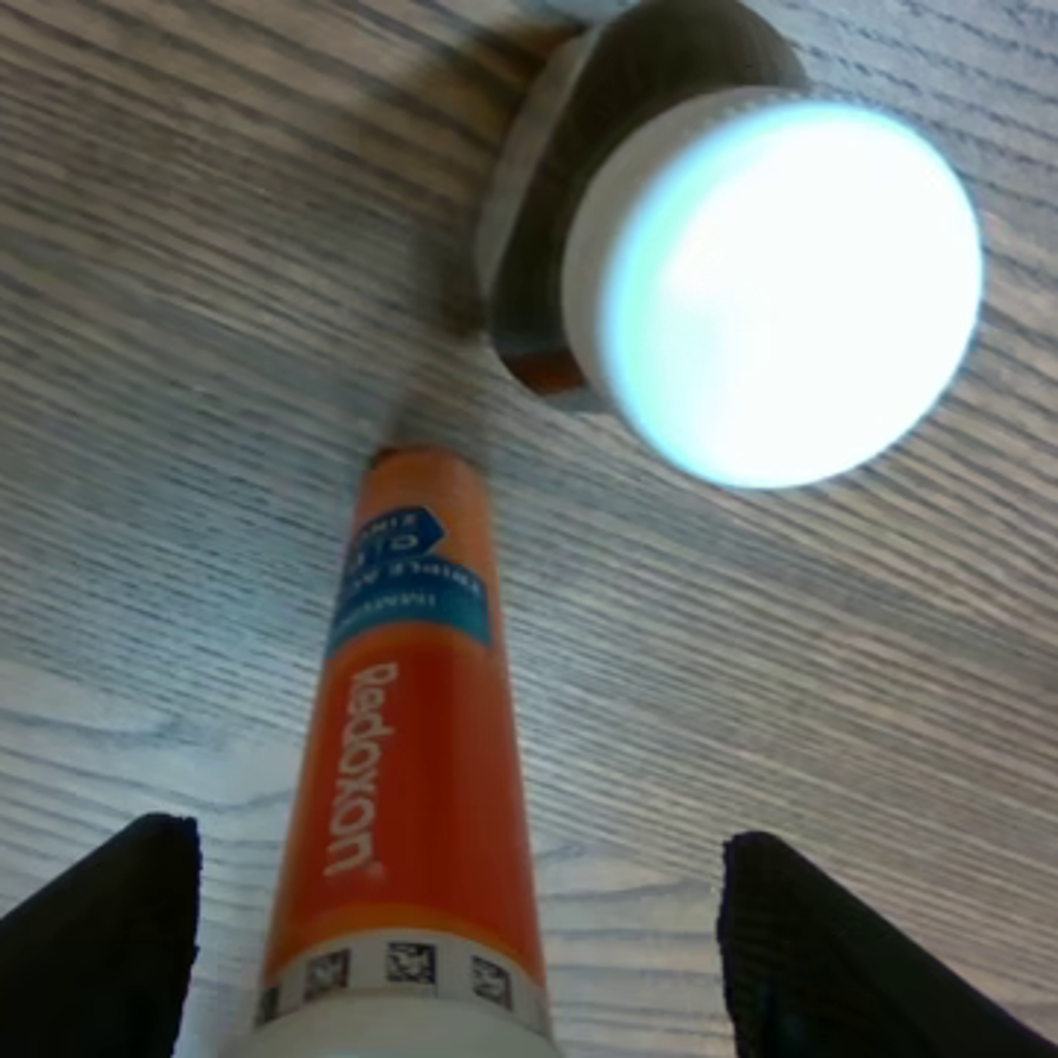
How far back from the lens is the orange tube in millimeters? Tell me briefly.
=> I'd estimate 83 mm.
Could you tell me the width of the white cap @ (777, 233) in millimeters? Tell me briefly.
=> I'd estimate 28 mm.
